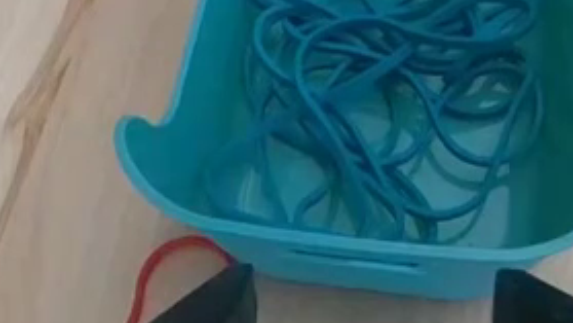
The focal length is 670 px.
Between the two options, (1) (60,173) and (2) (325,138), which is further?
(1) (60,173)

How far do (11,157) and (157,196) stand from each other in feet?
0.333

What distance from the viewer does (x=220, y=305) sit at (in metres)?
0.090

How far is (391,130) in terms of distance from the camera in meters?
0.191

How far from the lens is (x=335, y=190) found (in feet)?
0.610

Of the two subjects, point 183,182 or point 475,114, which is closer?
point 183,182

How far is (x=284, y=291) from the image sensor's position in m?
0.178

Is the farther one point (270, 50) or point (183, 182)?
point (270, 50)

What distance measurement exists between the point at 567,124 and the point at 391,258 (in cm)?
7.0

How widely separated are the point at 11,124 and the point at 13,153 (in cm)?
1.1

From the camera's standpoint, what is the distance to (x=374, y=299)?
0.568ft

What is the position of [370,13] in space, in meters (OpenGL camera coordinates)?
(0.026, 0.045, -0.206)

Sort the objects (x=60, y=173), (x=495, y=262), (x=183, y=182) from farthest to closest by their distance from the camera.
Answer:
(x=60, y=173) > (x=183, y=182) > (x=495, y=262)

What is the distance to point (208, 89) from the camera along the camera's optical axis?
17.9cm

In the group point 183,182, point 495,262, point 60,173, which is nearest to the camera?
point 495,262

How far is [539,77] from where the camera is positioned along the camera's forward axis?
7.37 inches

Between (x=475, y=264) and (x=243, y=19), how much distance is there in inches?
4.28

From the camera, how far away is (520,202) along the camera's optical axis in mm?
176

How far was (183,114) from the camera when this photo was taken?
16.6cm

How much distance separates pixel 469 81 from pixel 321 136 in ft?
0.158

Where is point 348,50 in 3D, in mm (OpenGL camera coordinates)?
(18, 31, -190)

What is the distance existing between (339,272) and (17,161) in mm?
115

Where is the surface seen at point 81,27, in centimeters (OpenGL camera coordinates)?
(-6.9, 4.5, -23.0)
